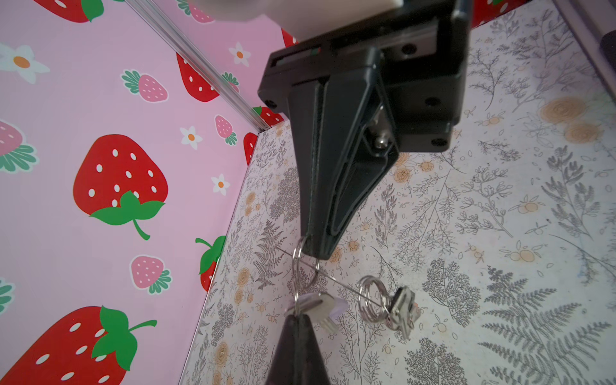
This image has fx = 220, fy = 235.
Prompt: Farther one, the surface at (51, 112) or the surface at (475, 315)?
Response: the surface at (51, 112)

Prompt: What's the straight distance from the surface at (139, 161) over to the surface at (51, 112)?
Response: 15.4 centimetres

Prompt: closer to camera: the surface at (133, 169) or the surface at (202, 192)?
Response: the surface at (133, 169)

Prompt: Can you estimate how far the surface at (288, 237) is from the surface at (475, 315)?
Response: 32.7 centimetres

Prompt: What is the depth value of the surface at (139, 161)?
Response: 50.9 centimetres

